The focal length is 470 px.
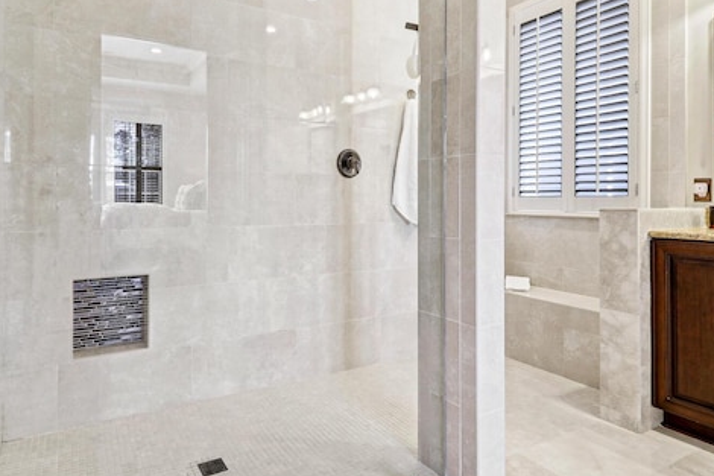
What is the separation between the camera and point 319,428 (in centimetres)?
204

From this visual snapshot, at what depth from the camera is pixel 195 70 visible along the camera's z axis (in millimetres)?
2009

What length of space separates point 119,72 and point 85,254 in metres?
0.78

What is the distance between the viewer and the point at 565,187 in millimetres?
3349

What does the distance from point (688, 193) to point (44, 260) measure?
3270 mm

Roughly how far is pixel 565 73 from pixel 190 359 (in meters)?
2.97

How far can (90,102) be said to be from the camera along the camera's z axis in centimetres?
179

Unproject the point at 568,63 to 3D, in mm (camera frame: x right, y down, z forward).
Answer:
(1412, -1185, 3254)

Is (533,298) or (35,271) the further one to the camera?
(533,298)

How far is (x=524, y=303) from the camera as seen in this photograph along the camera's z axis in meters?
3.25

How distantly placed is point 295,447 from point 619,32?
9.89 ft

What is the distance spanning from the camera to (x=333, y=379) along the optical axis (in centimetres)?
240

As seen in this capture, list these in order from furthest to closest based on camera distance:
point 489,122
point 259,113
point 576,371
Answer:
1. point 576,371
2. point 259,113
3. point 489,122

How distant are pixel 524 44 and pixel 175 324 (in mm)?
3105

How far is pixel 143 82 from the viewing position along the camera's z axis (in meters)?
1.90

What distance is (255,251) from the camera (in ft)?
7.39

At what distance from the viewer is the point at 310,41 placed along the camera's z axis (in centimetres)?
229

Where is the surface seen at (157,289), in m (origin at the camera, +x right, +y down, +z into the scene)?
(-0.89, 0.23, 2.01)

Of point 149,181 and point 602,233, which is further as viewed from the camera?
point 602,233

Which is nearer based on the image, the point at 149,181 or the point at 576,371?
the point at 149,181

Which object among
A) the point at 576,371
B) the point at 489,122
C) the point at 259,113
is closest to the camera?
the point at 489,122

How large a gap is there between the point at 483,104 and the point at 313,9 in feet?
3.64

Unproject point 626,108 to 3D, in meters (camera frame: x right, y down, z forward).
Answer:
(1.63, -0.80, 3.00)
